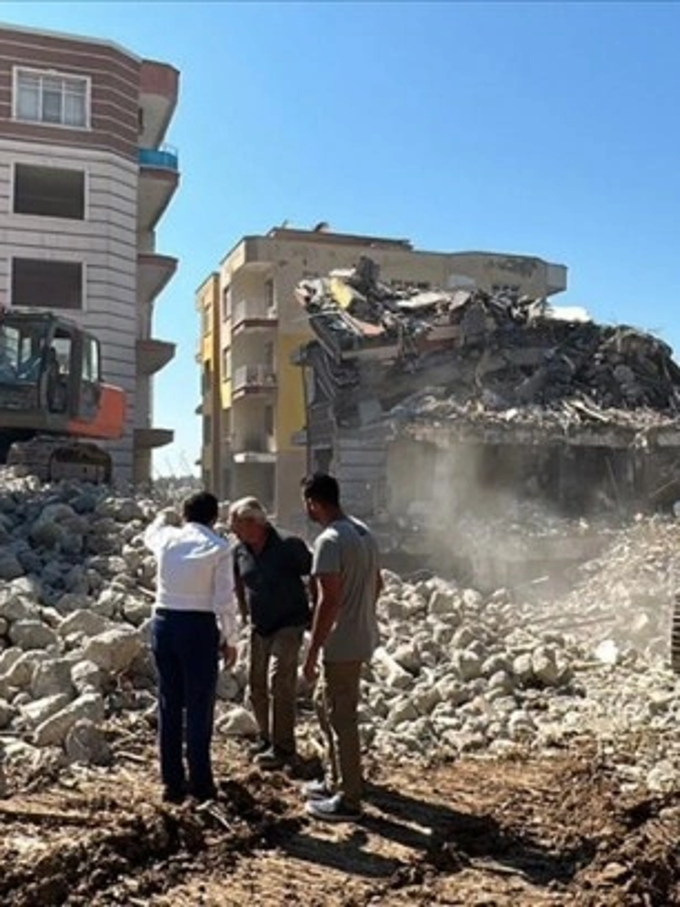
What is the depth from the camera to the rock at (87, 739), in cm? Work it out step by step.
Edges: (63, 749), (112, 749)
Actual size across the view ~ 25.2 cm
Apparent size = 112 - 63 = 49 px
Focal length ~ 1220 px
Distance from the camera = focal length * actual size / apparent size = 1220 * 25.2 / 49 = 627.4 cm
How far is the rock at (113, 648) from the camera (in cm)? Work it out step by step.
Edges: (80, 649), (145, 649)
Actual size across the view ~ 39.0 cm
Apparent size = 145 - 80 = 65 px
Distance from the camera = focal length * actual size / apparent size = 1220 * 39.0 / 65 = 732.0 cm
